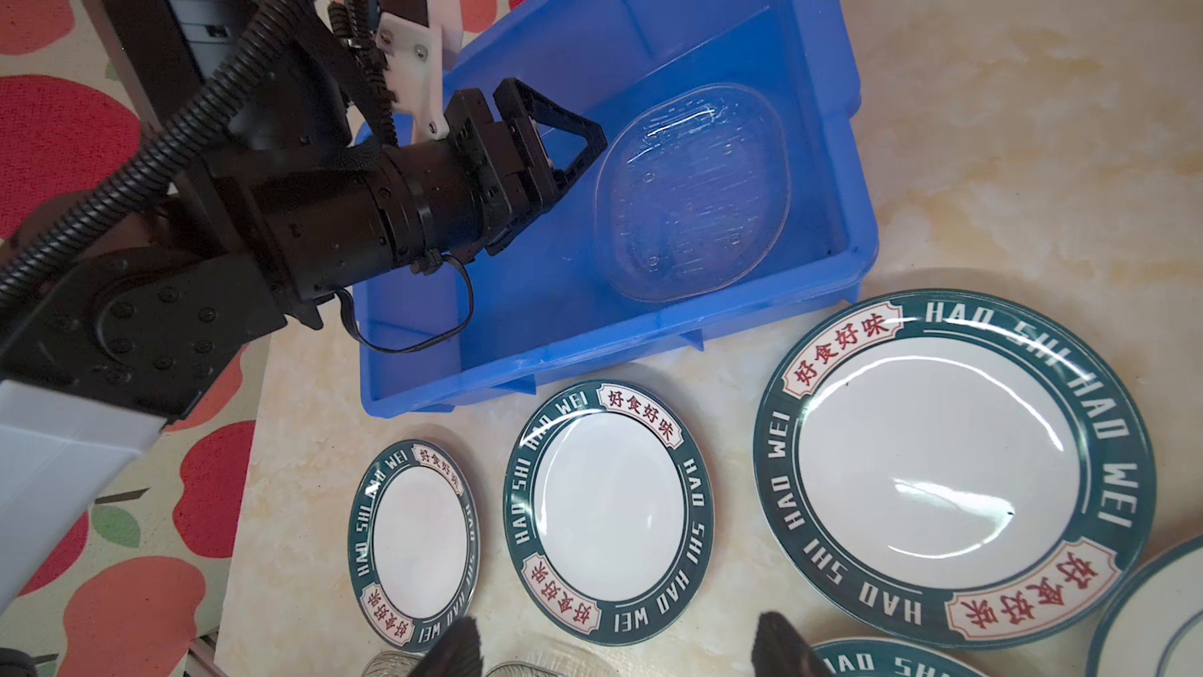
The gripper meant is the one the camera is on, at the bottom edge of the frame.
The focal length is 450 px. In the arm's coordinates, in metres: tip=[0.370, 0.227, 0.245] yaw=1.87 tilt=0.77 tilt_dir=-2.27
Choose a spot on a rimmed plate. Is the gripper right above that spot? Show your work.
Rimmed plate: pixel (606, 494)
Spot straight below the gripper: (771, 522)
Error right in the picture ≈ -0.127 m
Error up in the picture ≈ 0.012 m
Picture right, in the arm's axes = (cos(yaw), sin(yaw)) = (cos(1.87), sin(1.87)) = (-0.295, 0.956)
Picture up, in the arm's axes = (-sin(yaw), cos(yaw)) = (-0.956, -0.295)
Move = error right * picture right + error up * picture up = -0.127 * (-0.295, 0.956) + 0.012 * (-0.956, -0.295) = (0.026, -0.125) m
New position = tip + move = (0.370, 0.227) + (0.026, -0.125) = (0.396, 0.102) m
Length of the move = sqrt(0.026^2 + (-0.125)^2) = 0.128 m
Lined up (within 0.02 m)? 0.128 >= 0.02, so no
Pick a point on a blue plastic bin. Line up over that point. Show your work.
Blue plastic bin: pixel (611, 57)
Spot straight below the gripper: (771, 522)
Error right in the picture ≈ -0.094 m
Error up in the picture ≈ 0.322 m
Picture right, in the arm's axes = (cos(yaw), sin(yaw)) = (cos(1.87), sin(1.87)) = (-0.295, 0.956)
Picture up, in the arm's axes = (-sin(yaw), cos(yaw)) = (-0.956, -0.295)
Move = error right * picture right + error up * picture up = -0.094 * (-0.295, 0.956) + 0.322 * (-0.956, -0.295) = (-0.280, -0.185) m
New position = tip + move = (0.370, 0.227) + (-0.280, -0.185) = (0.090, 0.042) m
Length of the move = sqrt((-0.280)^2 + (-0.185)^2) = 0.336 m
Lined up to begin with (within 0.02 m)? 0.336 >= 0.02, so no
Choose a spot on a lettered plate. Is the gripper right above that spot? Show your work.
Lettered plate: pixel (954, 455)
Spot straight below the gripper: (771, 522)
Error right in the picture ≈ 0.098 m
Error up in the picture ≈ 0.038 m
Picture right, in the arm's axes = (cos(yaw), sin(yaw)) = (cos(1.87), sin(1.87)) = (-0.295, 0.956)
Picture up, in the arm's axes = (-sin(yaw), cos(yaw)) = (-0.956, -0.295)
Move = error right * picture right + error up * picture up = 0.098 * (-0.295, 0.956) + 0.038 * (-0.956, -0.295) = (-0.065, 0.082) m
New position = tip + move = (0.370, 0.227) + (-0.065, 0.082) = (0.305, 0.309) m
Length of the move = sqrt((-0.065)^2 + 0.082^2) = 0.105 m
Lined up (within 0.02 m)? 0.105 >= 0.02, so no
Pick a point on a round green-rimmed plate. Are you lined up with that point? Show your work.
Round green-rimmed plate: pixel (415, 530)
Spot straight below the gripper: (771, 522)
Error right in the picture ≈ -0.338 m
Error up in the picture ≈ -0.026 m
Picture right, in the arm's axes = (cos(yaw), sin(yaw)) = (cos(1.87), sin(1.87)) = (-0.295, 0.956)
Picture up, in the arm's axes = (-sin(yaw), cos(yaw)) = (-0.956, -0.295)
Move = error right * picture right + error up * picture up = -0.338 * (-0.295, 0.956) + (-0.026) * (-0.956, -0.295) = (0.125, -0.315) m
New position = tip + move = (0.370, 0.227) + (0.125, -0.315) = (0.495, -0.088) m
Length of the move = sqrt(0.125^2 + (-0.315)^2) = 0.339 m
Lined up (within 0.02 m)? 0.339 >= 0.02, so no
